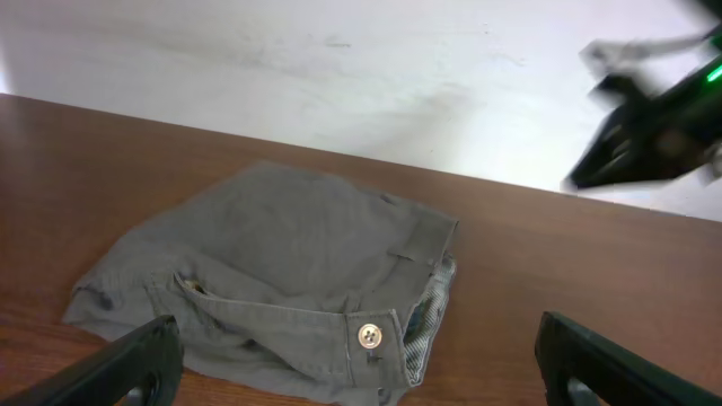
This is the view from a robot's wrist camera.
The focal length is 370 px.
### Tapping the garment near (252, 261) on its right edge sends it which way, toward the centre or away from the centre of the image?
away from the centre

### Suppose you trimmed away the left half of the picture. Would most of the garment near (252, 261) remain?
no

